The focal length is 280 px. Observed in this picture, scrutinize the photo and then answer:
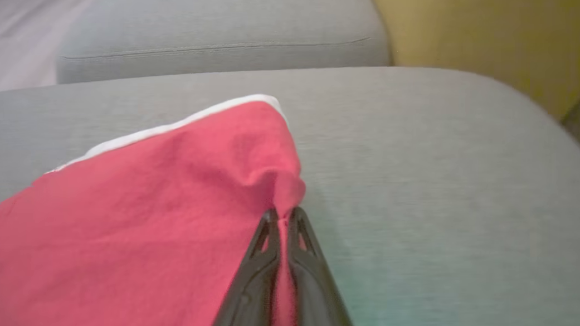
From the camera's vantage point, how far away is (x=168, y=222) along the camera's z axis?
0.150m

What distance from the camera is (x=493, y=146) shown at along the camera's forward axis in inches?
9.11

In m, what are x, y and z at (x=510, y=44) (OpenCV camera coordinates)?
(0.286, -0.154, 0.374)

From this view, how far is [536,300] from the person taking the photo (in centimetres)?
14.4

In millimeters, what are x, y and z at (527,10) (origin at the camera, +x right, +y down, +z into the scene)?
(285, -183, 345)

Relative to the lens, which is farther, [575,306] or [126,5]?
[126,5]

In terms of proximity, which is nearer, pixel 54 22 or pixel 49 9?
pixel 54 22

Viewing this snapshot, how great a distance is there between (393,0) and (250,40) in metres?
0.258

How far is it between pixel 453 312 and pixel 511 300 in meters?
0.036

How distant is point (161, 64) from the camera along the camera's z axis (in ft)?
1.400

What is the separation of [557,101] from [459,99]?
0.301 metres

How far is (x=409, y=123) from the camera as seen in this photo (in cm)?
24.8

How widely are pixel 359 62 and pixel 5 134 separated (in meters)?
0.441

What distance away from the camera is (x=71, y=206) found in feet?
0.499

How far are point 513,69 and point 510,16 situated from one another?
81 millimetres

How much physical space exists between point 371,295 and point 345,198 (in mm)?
65

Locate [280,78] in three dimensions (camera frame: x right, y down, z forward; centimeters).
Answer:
(-1.0, -8.9, 30.2)

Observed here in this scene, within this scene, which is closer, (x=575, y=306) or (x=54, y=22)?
(x=575, y=306)

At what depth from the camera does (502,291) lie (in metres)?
0.146

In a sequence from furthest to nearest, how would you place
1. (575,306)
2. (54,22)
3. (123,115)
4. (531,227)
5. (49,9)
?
1. (49,9)
2. (54,22)
3. (123,115)
4. (531,227)
5. (575,306)

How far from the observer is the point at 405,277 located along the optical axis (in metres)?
0.150

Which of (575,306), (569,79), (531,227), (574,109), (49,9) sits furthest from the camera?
(49,9)

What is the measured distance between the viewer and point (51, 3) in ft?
5.504
